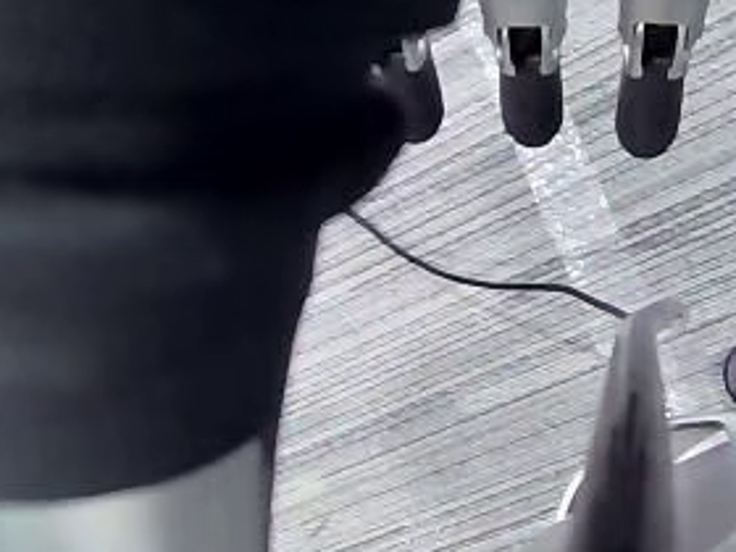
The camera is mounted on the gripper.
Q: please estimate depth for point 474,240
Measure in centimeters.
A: about 65.8 cm
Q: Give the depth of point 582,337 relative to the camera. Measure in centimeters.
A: about 61.2 cm
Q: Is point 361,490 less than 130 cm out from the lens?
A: yes
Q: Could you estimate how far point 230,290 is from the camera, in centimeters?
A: about 6.0 cm
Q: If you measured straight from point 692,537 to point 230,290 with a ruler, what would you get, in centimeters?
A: about 10.3 cm
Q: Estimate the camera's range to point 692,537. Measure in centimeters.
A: about 12.8 cm
